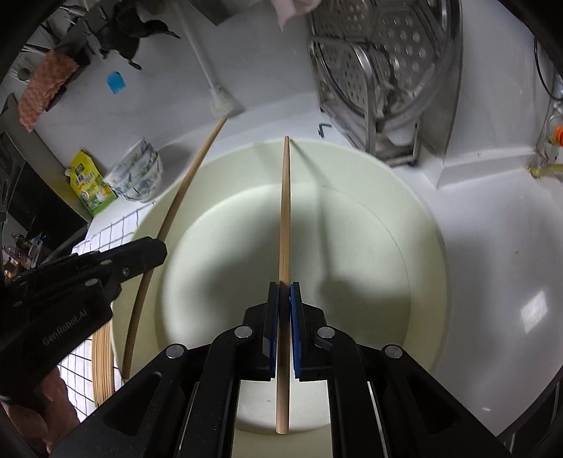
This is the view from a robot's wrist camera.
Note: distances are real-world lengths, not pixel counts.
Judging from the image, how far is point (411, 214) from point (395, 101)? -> 4.6 inches
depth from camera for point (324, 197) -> 9.0 inches
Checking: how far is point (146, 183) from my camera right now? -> 13.1 inches
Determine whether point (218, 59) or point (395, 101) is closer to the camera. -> point (395, 101)
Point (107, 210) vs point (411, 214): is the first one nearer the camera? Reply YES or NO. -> NO
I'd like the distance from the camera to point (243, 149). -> 8.8 inches
